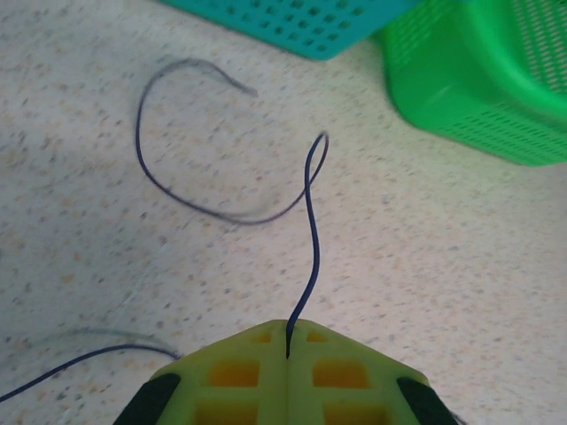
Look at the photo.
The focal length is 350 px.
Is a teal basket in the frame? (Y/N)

Y.

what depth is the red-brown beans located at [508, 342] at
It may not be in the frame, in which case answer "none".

none

